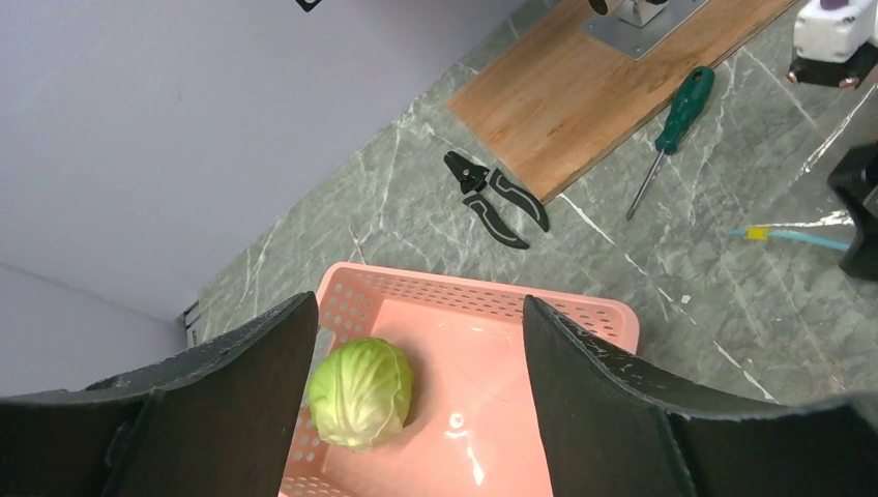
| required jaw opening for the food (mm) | 93 |
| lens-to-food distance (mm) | 372 |
